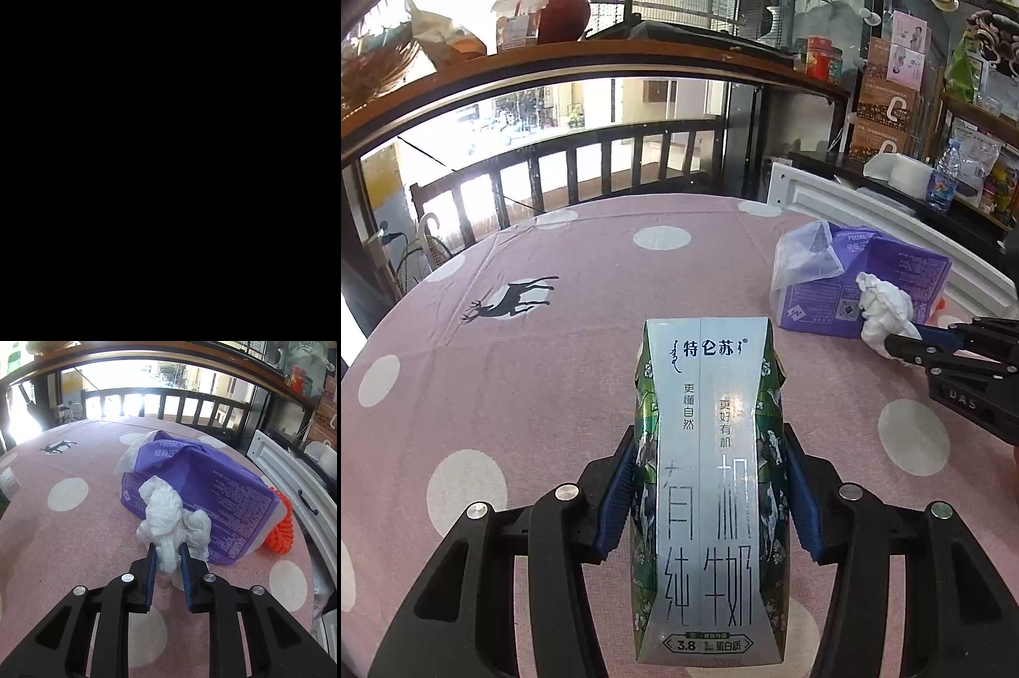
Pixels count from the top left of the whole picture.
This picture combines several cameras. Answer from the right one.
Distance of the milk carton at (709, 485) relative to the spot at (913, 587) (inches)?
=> 2.5 inches
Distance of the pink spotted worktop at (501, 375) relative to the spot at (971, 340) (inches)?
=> 14.4 inches
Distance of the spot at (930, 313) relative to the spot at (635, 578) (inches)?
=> 12.3 inches
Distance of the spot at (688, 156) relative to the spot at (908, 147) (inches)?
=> 36.6 inches
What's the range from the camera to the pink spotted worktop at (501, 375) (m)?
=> 0.227 meters
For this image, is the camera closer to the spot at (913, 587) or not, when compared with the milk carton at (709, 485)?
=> yep
